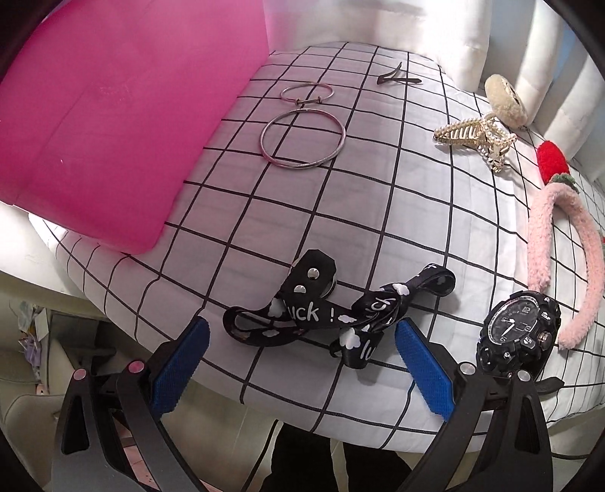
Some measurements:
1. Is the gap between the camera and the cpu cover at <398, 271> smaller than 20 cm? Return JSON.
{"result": null}
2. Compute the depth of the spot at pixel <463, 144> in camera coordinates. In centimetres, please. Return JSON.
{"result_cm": 16.0}
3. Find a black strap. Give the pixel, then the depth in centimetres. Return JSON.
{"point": [332, 314], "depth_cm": 11.3}
